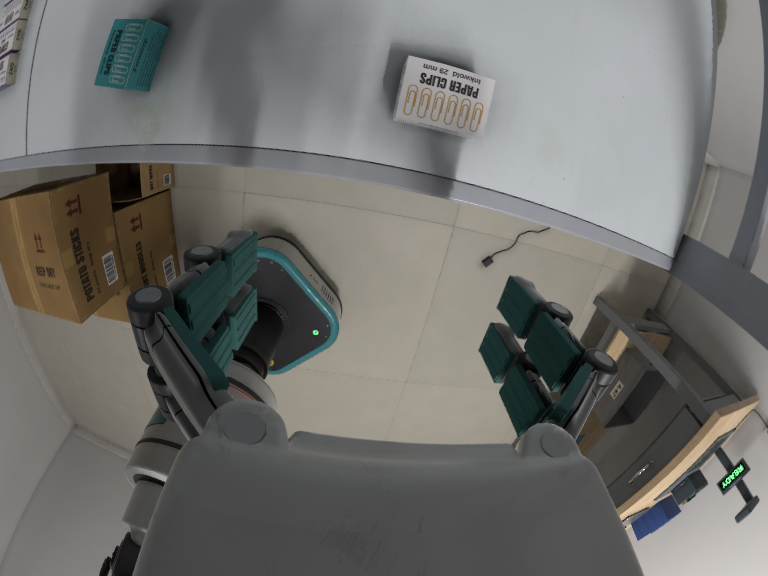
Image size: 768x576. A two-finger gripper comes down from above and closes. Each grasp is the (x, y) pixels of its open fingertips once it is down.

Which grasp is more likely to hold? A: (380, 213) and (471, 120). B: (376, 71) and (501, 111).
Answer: B

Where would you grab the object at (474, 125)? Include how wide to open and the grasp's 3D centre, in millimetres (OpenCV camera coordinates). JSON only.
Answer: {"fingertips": [[428, 145], [448, 58]], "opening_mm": 61, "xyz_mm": [35, -117, 169]}

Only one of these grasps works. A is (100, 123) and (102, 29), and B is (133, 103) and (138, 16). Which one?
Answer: B

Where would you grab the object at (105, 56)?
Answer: [[137, 108], [142, 8]]

